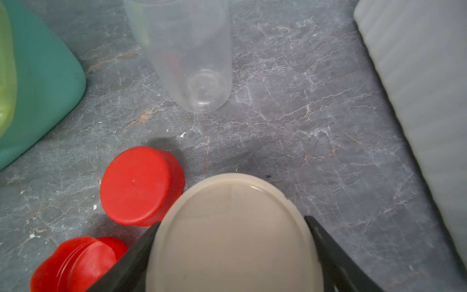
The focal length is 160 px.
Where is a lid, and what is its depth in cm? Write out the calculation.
Position in the image: (135, 186)
Endpoints: (103, 176), (167, 194)
Apparent size = sqrt((167 - 103)**2 + (194 - 176)**2) = 66 px
Physical size ~ 6.3 cm
Distance from the camera = focal length * physical size / apparent size = 160 * 6.3 / 66 = 15.3 cm
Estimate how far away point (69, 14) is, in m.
0.265
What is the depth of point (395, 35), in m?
0.167
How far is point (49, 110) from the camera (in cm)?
18.4
